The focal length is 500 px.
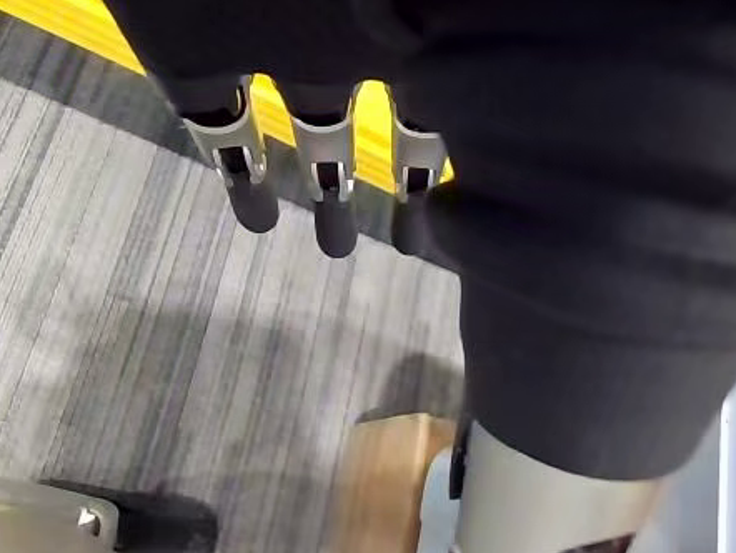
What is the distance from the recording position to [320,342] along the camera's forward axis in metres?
0.632

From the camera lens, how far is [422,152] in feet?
0.491

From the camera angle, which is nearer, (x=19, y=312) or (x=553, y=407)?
(x=553, y=407)

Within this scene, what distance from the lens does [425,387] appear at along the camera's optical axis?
662 millimetres

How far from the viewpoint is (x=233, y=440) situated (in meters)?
0.567

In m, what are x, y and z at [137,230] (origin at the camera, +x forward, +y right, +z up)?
(0.608, -0.253, 0.048)

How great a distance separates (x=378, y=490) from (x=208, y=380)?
237 millimetres

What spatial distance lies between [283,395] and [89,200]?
29.7 cm

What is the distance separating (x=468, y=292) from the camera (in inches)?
2.52

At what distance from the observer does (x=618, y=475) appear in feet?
0.181

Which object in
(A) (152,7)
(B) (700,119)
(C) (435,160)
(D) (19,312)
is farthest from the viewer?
(D) (19,312)

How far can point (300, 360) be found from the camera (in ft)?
2.025

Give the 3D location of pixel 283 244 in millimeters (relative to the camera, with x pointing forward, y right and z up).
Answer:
(656, -104, 38)

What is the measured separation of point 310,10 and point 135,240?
0.586 meters

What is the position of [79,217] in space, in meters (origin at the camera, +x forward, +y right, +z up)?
(0.592, -0.304, 0.060)

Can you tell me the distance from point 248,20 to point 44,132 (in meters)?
0.634

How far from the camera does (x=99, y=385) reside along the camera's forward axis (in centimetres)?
54.6

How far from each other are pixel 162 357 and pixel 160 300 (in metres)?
0.063

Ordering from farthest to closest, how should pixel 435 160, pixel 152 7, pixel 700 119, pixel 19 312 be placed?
pixel 19 312 > pixel 435 160 > pixel 152 7 > pixel 700 119

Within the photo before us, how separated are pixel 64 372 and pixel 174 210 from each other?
0.679 feet

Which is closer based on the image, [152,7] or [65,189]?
[152,7]

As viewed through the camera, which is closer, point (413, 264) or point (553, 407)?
point (553, 407)

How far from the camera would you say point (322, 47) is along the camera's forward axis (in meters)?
0.077
